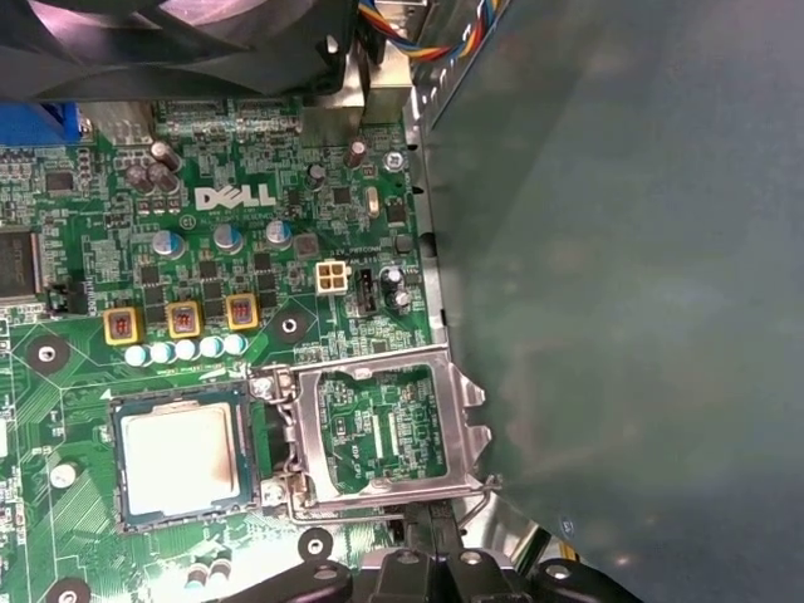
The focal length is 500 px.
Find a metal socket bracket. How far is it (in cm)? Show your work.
Position in the image: (465, 440)
Edge pixels: (364, 357), (383, 505)
Size in the image = √((383 - 364)² + (505 - 357)²) = 149 px
Actual size ≈ 4.9 cm
Depth = focal length × actual size / size in the image = 500 × 4.9 / 149 = 16.4 cm
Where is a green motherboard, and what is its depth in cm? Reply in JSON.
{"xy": [93, 405], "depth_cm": 15.7}
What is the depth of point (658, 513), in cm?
8.5
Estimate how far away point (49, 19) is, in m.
0.10
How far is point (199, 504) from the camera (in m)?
0.16
